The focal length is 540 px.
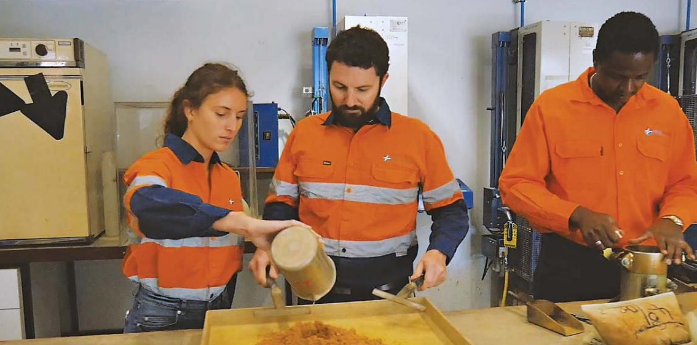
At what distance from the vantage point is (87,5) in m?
2.94

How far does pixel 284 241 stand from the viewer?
1.14m

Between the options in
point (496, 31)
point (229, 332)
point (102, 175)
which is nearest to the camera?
point (229, 332)

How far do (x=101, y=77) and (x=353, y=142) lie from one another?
1788 millimetres

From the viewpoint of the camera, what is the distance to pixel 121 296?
317 centimetres

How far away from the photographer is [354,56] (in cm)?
152

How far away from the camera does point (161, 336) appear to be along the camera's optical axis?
131 cm

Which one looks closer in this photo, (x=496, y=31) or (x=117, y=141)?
(x=117, y=141)

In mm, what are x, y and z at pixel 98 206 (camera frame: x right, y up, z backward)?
(-1257, -173, -2697)

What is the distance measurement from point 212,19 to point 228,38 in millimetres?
135

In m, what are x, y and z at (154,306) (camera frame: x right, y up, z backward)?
(-0.53, -0.37, -1.47)

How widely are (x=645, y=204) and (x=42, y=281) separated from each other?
278 centimetres

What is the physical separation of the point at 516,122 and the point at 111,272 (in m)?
2.54

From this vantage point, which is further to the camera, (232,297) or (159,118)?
(159,118)

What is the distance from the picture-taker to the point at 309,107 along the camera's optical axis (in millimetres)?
3170

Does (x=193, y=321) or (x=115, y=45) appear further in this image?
(x=115, y=45)

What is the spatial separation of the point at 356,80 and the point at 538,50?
184 cm

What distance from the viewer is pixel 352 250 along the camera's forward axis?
159cm

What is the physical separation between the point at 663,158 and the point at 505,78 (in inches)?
61.8

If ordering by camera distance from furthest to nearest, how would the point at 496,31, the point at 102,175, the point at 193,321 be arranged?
the point at 496,31
the point at 102,175
the point at 193,321

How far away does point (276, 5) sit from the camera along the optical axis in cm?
310

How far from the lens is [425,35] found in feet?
10.7

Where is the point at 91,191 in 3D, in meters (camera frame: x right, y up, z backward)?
(-1.26, -0.09, -2.63)
